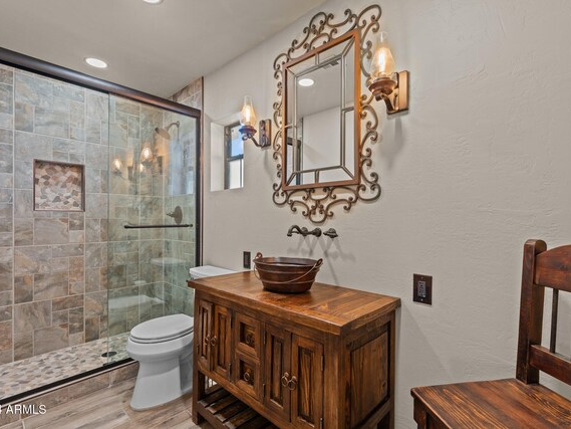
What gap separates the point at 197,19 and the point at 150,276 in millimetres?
1969

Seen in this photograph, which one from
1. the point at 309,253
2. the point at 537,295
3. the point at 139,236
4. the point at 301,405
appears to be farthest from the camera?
the point at 139,236

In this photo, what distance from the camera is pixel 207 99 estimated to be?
2.64 m

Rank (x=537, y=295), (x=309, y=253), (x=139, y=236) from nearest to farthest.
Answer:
(x=537, y=295) → (x=309, y=253) → (x=139, y=236)

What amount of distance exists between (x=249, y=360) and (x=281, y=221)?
2.80ft

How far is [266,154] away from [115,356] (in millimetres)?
1924

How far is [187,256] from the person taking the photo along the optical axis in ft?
8.65

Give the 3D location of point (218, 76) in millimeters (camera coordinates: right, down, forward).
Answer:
(-568, -1167, 2518)

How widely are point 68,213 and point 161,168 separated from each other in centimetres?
98

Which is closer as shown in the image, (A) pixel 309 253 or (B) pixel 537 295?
(B) pixel 537 295

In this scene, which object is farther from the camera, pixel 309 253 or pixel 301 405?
pixel 309 253

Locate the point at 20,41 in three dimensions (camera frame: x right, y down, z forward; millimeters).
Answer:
(-1876, -1225, 2152)

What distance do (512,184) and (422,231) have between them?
0.38 meters

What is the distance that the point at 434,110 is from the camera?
129cm

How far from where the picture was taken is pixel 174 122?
255 centimetres

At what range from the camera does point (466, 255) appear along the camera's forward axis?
118 cm

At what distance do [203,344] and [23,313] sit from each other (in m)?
1.86

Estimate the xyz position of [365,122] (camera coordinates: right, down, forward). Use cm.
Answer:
(42, -48, 151)

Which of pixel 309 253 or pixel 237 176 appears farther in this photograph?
pixel 237 176

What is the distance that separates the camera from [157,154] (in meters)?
2.49

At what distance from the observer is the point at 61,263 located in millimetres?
2649

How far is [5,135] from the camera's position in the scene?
2377 millimetres

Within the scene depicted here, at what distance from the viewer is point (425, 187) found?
1302 mm
